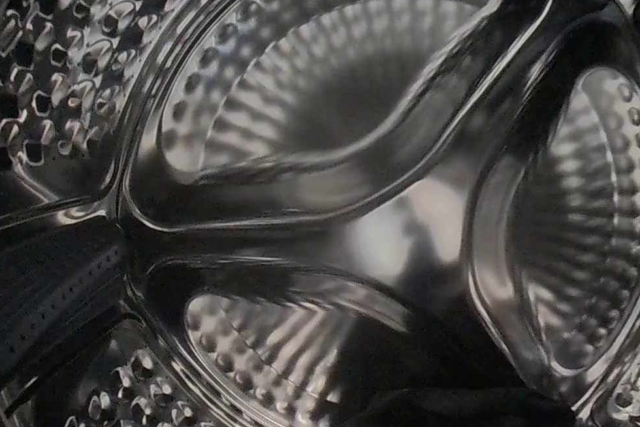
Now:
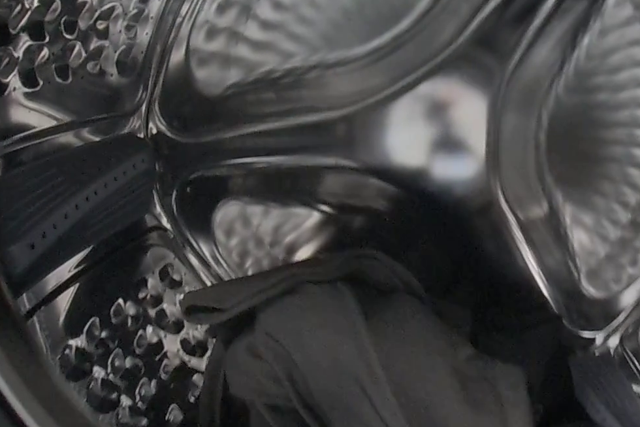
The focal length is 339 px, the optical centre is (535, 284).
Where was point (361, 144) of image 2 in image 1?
[345, 246]
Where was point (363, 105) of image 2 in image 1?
[344, 205]
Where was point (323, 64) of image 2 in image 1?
[307, 162]
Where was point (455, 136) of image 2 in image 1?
[433, 235]
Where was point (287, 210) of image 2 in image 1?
[264, 305]
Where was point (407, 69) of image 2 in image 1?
[391, 171]
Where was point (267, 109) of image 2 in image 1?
[245, 201]
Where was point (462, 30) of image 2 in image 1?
[439, 134]
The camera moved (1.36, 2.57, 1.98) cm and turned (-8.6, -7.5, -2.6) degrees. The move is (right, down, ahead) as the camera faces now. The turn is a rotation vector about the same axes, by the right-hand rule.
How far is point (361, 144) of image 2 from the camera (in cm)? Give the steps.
Match in image 1: (345, 246)
Lens distortion: too large to triangulate
Depth by eye ≈ 19.8 cm
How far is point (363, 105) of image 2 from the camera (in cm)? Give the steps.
Match in image 1: (344, 205)
Lens distortion: too large to triangulate
Depth by eye ≈ 18.6 cm
